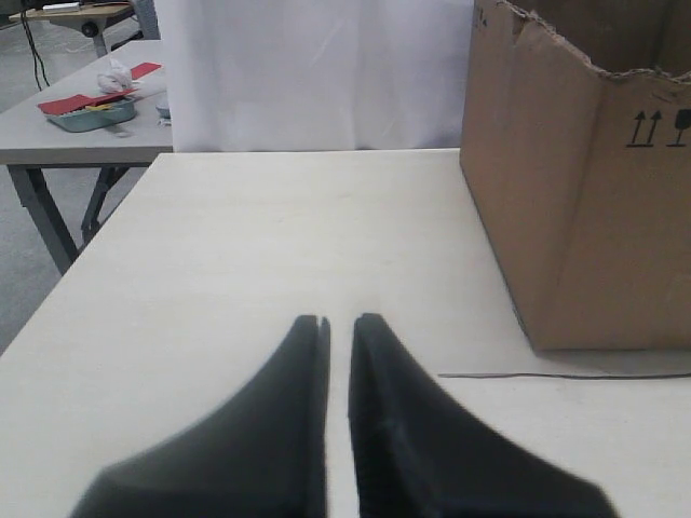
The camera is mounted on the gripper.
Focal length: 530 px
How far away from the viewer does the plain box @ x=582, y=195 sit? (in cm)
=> Maybe 28.4 centimetres.
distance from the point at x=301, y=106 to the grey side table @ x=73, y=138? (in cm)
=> approx 42.1 centimetres
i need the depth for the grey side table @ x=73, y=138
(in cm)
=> 85.6 centimetres from the camera.
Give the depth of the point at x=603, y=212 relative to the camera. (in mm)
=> Estimated at 288 millimetres.
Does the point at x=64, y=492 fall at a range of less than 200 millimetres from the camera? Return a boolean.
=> False
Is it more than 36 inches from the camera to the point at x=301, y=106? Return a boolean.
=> False
